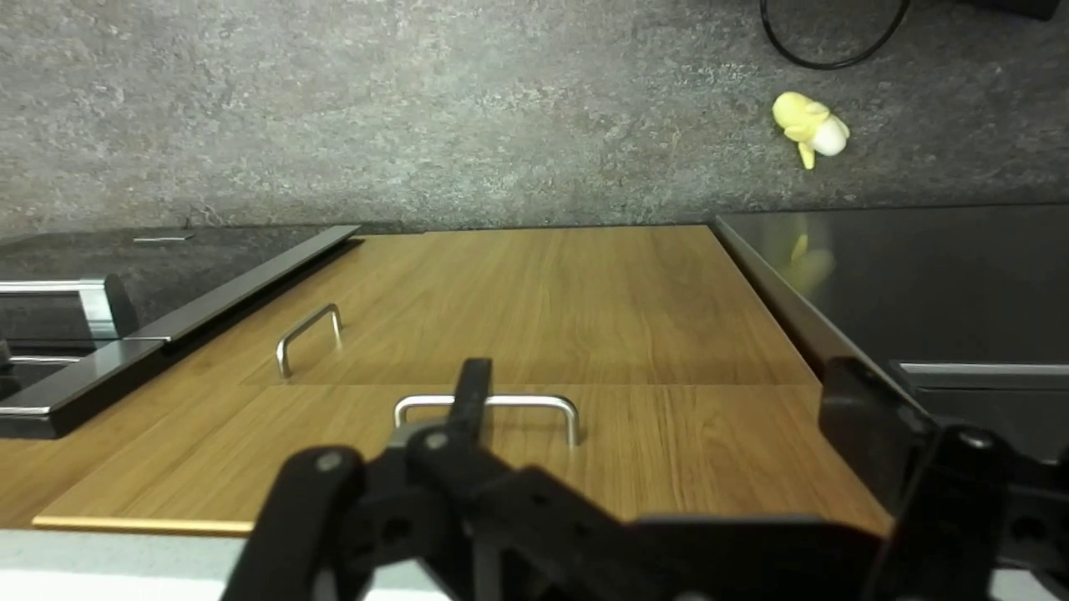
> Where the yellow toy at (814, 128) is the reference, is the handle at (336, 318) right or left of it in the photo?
Left
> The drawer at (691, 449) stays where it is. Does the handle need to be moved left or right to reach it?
Right
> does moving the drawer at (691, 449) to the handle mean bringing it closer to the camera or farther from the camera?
Farther
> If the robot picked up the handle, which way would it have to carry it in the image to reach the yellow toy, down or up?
Up
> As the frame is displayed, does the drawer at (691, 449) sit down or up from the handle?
Down
